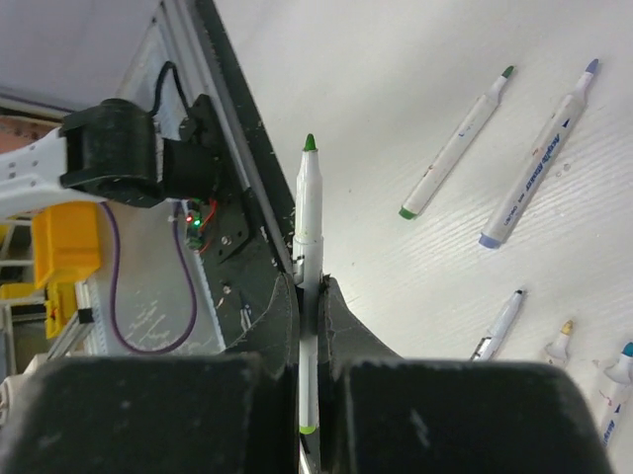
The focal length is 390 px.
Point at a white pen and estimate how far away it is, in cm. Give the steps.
Location: (487, 104)
Edges: (405, 217), (513, 67)
Apparent span = sqrt((513 - 405)^2 + (217 - 67)^2) = 185 px
Real span: about 11.2 cm
Distance from the camera = focal length * real span / apparent span = 390 * 11.2 / 185 = 23.6 cm
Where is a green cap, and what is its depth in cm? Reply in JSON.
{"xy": [311, 147], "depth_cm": 12.0}
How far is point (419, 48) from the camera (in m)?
0.272
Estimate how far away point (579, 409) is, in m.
0.032
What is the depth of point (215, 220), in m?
0.427
